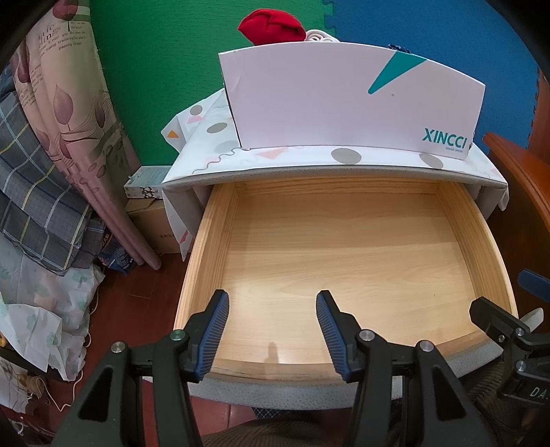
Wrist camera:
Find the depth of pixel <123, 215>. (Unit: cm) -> Roughly 47.8cm.
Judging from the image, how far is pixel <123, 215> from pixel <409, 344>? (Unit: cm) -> About 67.4cm.
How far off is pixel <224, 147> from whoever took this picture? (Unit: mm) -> Close to 239mm.
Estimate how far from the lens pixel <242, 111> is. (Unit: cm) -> It's about 19.0cm away.
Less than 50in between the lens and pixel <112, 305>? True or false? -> true
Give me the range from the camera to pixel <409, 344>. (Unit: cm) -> It's 19.8cm away.
